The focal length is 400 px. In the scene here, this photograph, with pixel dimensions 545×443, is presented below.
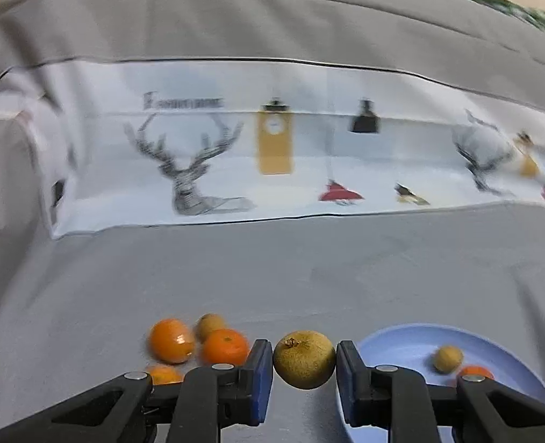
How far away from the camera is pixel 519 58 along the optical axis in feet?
2.516

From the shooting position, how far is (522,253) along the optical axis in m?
0.559

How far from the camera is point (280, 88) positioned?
0.658m

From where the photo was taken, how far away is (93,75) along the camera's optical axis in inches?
21.66

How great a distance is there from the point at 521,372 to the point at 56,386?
40.8cm

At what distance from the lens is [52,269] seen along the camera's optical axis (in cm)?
41.5

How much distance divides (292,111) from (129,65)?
28.6 cm

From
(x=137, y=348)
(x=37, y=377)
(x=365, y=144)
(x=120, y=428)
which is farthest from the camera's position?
(x=365, y=144)

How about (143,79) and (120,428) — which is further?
(143,79)

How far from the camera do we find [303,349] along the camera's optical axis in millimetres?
135

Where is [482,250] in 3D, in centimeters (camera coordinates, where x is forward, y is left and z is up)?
(55.2, -31.9, -4.1)

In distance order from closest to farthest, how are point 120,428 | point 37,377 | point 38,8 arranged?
point 120,428 → point 37,377 → point 38,8

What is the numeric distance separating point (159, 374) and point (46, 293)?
198mm

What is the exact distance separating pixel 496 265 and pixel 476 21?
22.31 inches

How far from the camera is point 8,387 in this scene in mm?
254

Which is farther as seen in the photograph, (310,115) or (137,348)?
(310,115)

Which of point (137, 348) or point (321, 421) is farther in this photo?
point (137, 348)

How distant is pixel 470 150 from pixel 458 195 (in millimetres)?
112

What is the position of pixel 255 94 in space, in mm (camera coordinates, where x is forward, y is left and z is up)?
(652, 32, 213)

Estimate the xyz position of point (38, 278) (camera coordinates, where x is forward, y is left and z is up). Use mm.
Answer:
(391, 264, -58)

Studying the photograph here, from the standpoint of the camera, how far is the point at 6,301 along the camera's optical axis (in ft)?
1.062

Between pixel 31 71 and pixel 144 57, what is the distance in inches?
7.54

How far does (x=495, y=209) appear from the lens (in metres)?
0.709
